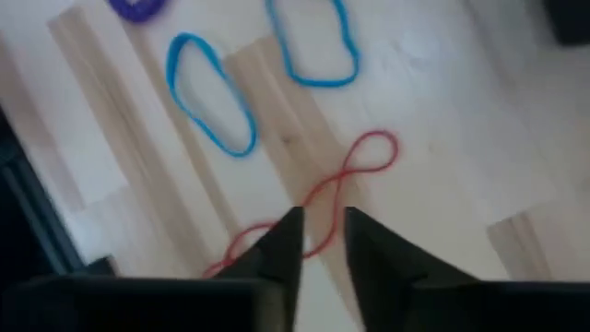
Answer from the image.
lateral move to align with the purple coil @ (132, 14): 10.5 cm left
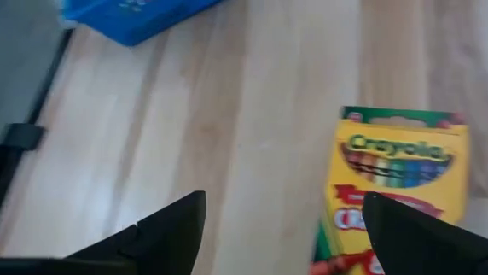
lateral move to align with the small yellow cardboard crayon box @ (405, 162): 7.1 cm right
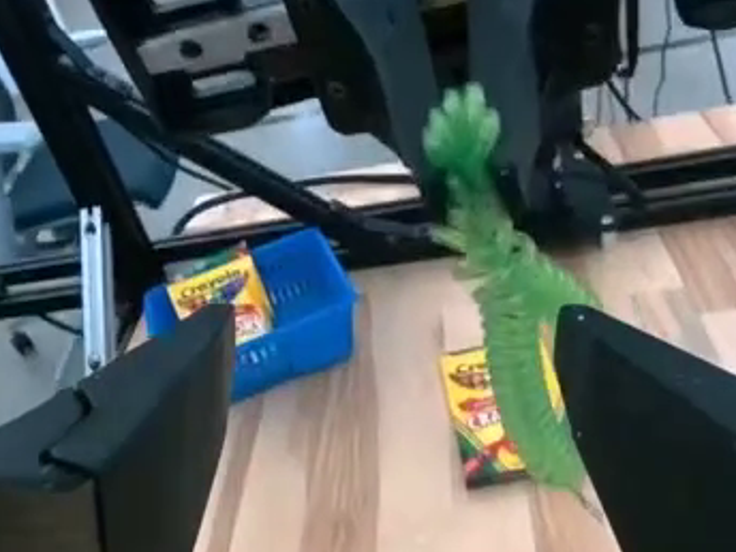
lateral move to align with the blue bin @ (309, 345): 2.7 cm left
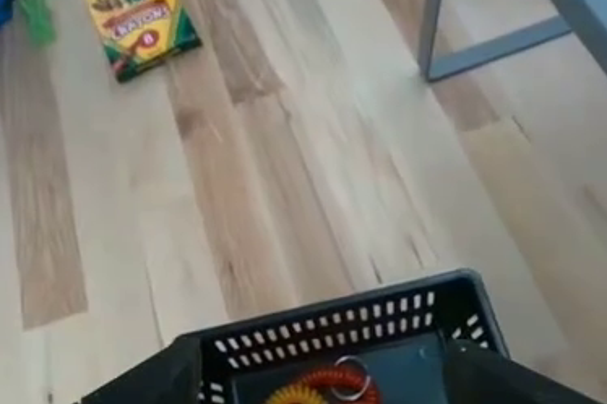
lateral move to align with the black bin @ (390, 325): 5.2 cm right
